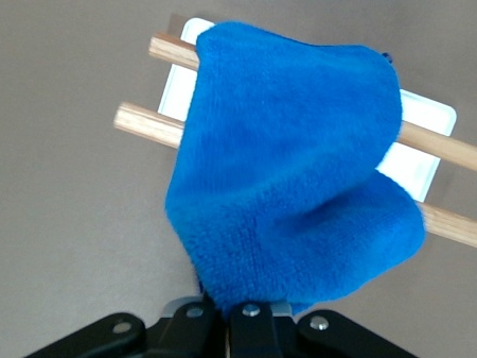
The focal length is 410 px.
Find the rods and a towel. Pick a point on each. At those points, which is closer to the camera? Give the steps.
Rods: pixel (460, 152), depth ≈ 25.3 cm
Towel: pixel (288, 163), depth ≈ 17.0 cm
Comparison: 17.0 < 25.3
Answer: towel
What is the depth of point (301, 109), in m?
0.184
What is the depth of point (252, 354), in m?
0.091
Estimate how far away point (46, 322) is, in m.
0.363
